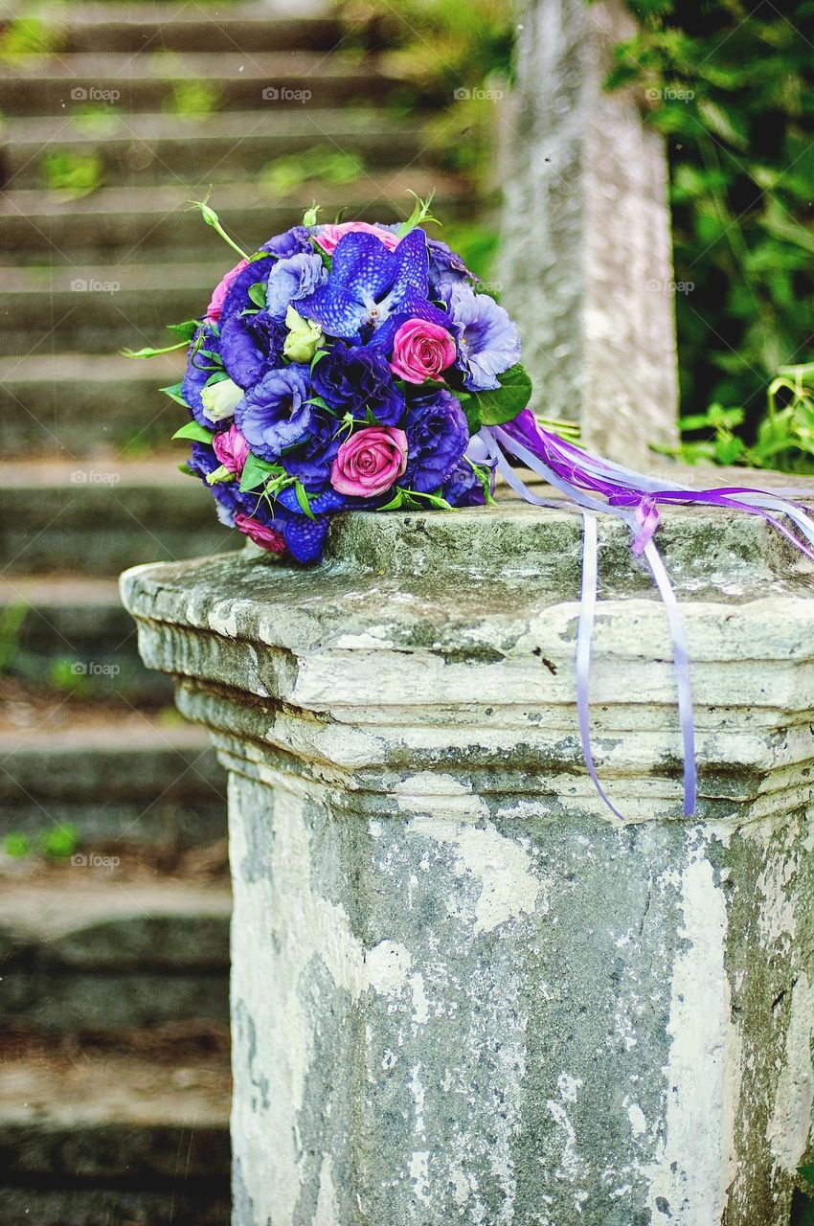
> Teleop here, how wide is the bridal bouquet at x=346, y=383 so I can set the jaws, in cm? Digits only.
22.9
> Hey, how wide's the purple orchid bloom at x=374, y=289, in cm? Digits only.
8.6
> Actual length of the pink rose at x=353, y=228, please. In cm, please. Digits only.
5.6
> what is distance of the green leaf at x=498, y=399 to the camera
In cm, please. Digits only.
101.3
> Find the distance between the green leaf at x=498, y=399 and the purple orchid bloom at x=374, y=289. In cm, please. Digits only.
11.5
